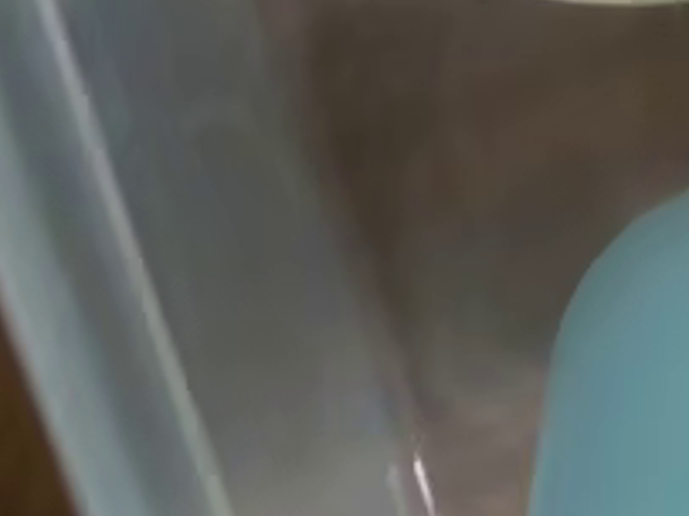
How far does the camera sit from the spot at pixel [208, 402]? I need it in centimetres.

19.3 centimetres

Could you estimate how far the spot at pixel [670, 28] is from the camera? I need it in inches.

6.8 inches

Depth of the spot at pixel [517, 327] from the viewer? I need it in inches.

7.3 inches

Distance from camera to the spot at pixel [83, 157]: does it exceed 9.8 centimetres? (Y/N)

Y

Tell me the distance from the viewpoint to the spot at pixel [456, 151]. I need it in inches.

7.1 inches

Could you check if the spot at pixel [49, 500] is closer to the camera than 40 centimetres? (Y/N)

Y

